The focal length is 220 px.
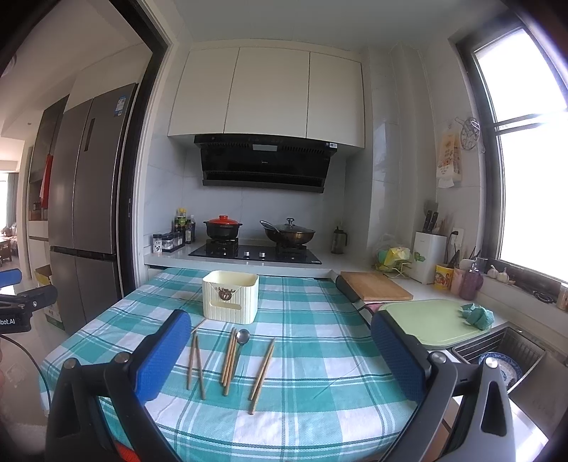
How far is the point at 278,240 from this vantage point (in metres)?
1.32

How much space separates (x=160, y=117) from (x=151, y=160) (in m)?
0.28

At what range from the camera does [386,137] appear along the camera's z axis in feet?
3.62

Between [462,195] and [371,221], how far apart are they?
0.56 metres

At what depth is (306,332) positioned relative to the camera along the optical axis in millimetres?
603

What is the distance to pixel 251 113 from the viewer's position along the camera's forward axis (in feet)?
3.77

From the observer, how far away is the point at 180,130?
1138 mm

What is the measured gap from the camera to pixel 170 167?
4.234ft

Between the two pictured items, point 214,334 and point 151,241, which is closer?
point 214,334

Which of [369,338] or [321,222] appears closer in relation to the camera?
[369,338]

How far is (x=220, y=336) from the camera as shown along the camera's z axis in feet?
1.79

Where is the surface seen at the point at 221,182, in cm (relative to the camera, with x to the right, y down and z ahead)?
(-42.4, -45.9, 150.7)

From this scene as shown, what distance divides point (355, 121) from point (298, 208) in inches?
30.35

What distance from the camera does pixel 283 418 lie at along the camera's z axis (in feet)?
0.95

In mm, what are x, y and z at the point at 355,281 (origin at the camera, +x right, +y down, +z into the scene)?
(312, 147, 857)

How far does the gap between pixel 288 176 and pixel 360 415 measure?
143.9cm

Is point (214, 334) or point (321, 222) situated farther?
point (321, 222)
